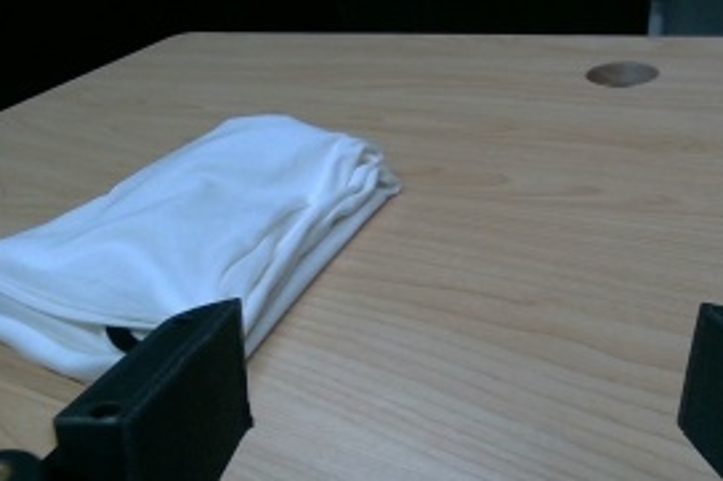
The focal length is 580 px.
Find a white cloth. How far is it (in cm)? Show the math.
Pixel: (229, 221)
Edges: (15, 350), (385, 162)
Apparent size = √((385 − 15)² + (350 − 162)²) = 415 px
True size ≈ 20.0 cm
Distance from the camera = focal length × true size ÷ apparent size = 580 × 20.0 ÷ 415 = 28.0 cm
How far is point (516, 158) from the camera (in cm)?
33.7
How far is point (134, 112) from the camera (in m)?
0.502
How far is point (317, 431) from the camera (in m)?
0.202
